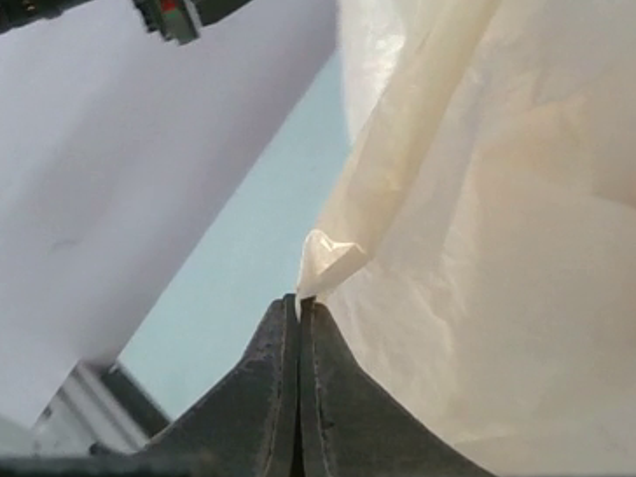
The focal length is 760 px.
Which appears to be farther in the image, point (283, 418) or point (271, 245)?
point (271, 245)

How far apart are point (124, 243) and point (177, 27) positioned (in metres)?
0.659

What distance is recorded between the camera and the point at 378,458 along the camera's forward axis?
2.96 inches

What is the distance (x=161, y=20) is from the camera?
0.319 m

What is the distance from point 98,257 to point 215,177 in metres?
0.185

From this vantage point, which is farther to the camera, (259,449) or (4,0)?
(4,0)

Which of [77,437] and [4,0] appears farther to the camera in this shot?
[77,437]

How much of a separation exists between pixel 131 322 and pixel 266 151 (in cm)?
28.8

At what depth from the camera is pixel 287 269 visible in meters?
0.835

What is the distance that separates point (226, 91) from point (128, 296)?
0.294 m

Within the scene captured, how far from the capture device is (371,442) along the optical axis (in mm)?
80

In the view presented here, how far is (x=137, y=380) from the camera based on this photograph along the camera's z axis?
89.1 cm

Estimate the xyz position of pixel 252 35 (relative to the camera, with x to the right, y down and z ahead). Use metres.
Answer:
(-0.084, -0.261, 0.965)

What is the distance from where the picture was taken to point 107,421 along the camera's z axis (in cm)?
87.0

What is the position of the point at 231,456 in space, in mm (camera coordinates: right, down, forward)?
(-9, 22, 75)

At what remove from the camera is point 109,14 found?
0.844m

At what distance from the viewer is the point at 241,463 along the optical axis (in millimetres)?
73
